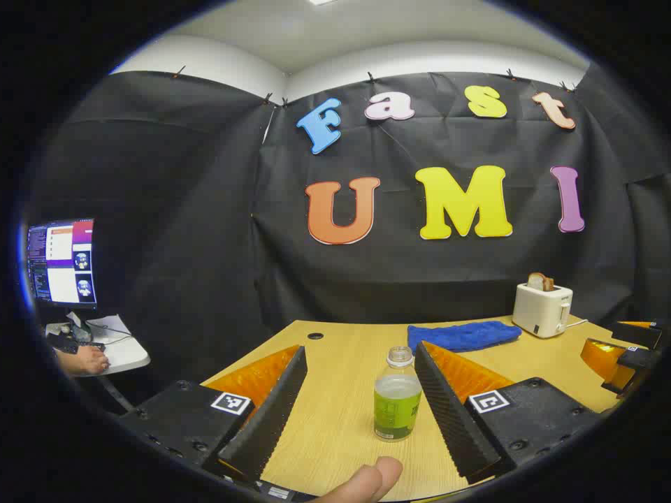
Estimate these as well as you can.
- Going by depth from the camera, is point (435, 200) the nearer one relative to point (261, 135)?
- Yes.
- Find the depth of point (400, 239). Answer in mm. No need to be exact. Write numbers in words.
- Six hundred ninety-nine millimetres.
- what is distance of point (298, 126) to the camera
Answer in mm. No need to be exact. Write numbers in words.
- Eight hundred ninety millimetres.
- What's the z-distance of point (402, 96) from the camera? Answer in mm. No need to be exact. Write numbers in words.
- Six hundred ninety-five millimetres.
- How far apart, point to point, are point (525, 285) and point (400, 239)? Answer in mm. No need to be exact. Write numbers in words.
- Four hundred sixty-seven millimetres.
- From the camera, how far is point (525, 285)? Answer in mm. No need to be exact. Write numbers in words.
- Five hundred fourteen millimetres.
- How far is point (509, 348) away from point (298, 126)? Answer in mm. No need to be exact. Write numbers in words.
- One thousand two hundred thirty-six millimetres.
